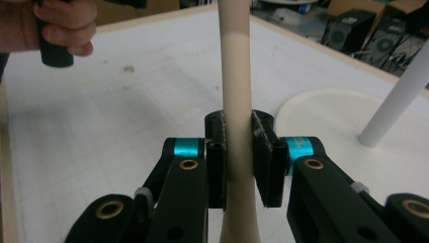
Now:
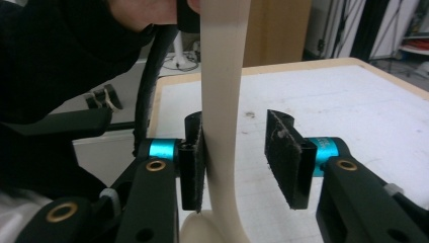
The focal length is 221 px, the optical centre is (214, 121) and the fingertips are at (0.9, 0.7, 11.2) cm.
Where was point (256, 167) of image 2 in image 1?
[144, 117]
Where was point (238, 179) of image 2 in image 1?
[129, 133]
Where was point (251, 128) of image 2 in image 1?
[132, 81]
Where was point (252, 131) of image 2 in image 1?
[134, 84]
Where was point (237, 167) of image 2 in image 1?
[125, 121]
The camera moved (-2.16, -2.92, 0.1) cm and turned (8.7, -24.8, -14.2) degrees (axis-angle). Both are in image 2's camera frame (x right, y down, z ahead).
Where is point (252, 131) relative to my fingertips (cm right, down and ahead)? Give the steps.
In image 1: (134, 84)
Lens distortion: small
Without the rotation = (134, 84) rotated by (-8.7, 24.8, 14.2) degrees = (239, 113)
Shift in y = 113 - 131 = -18 px
Pixels from centre = 113 - 121 = -8 px
Depth = (focal length · move down - pixels from centre · move ahead) / shift = (221 · (-2.92) - (-8) · 0.1) / (-18) = (-645.32 - (-0.8)) / (-18) = -644.52 / (-18) = 35.8 cm
Right of the camera = (x - centre x) · depth / focal length = (252 - 214) · 35.8 / 221 = 6.2 cm
Down from the camera = (y - centre y) · depth / focal length = (131 - 121) · 35.8 / 221 = 1.6 cm
Offset = (right, down, depth) - fingertips = (6.2, 1.6, 35.8) - (0.9, 0.7, 11.2) = (5.3, 0.9, 24.6) cm
Between the fingers? no
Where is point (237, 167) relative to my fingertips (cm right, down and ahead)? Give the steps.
In image 1: (125, 121)
Lens distortion: small
Without the rotation = (125, 121) rotated by (-8.7, 24.8, 14.2) degrees = (223, 145)
Shift in y = 145 - 167 = -22 px
Pixels from centre = 145 - 121 = 24 px
Depth = (focal length · move down - pixels from centre · move ahead) / shift = (221 · (-2.92) - 24 · 0.1) / (-22) = (-645.32 - 2.4) / (-22) = -647.72 / (-22) = 29.4 cm
Right of the camera = (x - centre x) · depth / focal length = (237 - 214) · 29.4 / 221 = 3.1 cm
Down from the camera = (y - centre y) · depth / focal length = (167 - 121) · 29.4 / 221 = 6.1 cm
Offset = (right, down, depth) - fingertips = (3.1, 6.1, 29.4) - (0.9, 0.7, 11.2) = (2.2, 5.4, 18.2) cm
Between the fingers? no
